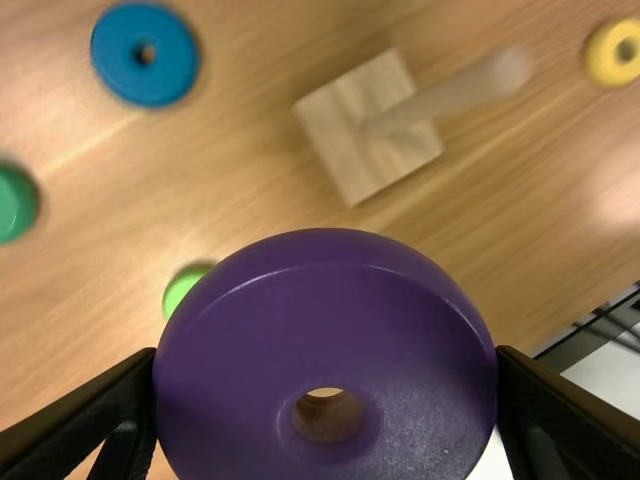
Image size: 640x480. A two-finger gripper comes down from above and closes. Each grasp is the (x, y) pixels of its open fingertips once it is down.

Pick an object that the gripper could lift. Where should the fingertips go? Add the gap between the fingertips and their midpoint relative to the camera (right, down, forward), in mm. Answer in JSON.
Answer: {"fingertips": [[440, 56], [482, 124]], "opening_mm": 32, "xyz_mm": [54, -57, 151]}

